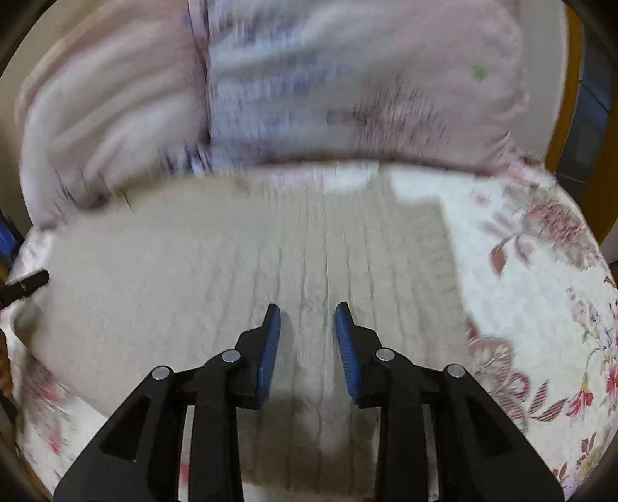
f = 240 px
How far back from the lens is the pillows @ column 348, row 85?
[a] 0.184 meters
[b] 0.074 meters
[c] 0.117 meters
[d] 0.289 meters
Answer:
[a] 0.184 meters
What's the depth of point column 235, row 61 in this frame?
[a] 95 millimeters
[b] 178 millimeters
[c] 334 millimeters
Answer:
[b] 178 millimeters
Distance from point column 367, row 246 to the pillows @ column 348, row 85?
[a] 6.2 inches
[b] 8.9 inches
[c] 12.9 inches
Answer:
[a] 6.2 inches
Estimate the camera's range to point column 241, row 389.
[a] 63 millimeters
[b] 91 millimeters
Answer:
[a] 63 millimeters
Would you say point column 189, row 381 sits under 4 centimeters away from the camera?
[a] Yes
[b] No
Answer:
[b] No
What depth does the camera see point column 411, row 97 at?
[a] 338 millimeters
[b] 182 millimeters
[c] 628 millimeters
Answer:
[b] 182 millimeters
